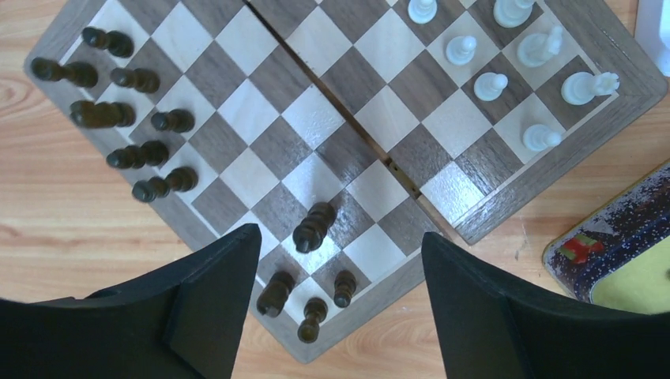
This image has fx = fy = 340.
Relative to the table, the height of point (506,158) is 2.6 cm.
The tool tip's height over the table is 9.9 cm.
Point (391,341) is 0.0 cm above the table.
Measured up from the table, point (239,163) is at 2.5 cm.
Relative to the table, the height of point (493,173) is 2.6 cm.
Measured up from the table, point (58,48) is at 2.5 cm.
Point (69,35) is 2.5 cm above the table.
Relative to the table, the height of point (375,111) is 2.6 cm.
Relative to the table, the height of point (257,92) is 2.6 cm.
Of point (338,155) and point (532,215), point (532,215) is lower.
